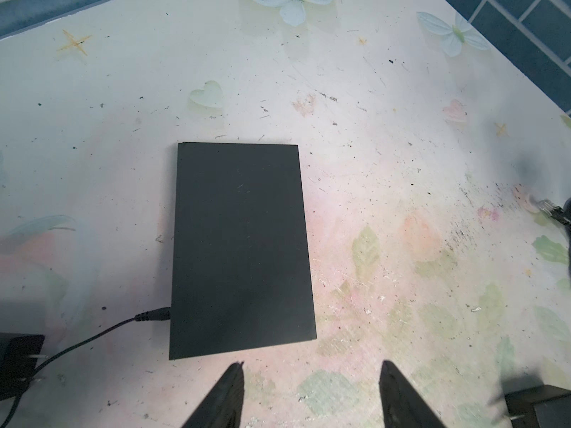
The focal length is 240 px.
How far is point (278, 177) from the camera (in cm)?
21.0
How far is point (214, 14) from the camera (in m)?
0.279
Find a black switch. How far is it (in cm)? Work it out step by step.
Pixel: (241, 251)
Edges: (243, 143), (243, 349)
Size in the image = 349 - 143 = 206 px
Physical size ≈ 15.6 cm
Depth = focal length * physical size / size in the image = 240 * 15.6 / 206 = 18.2 cm
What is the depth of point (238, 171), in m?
0.205
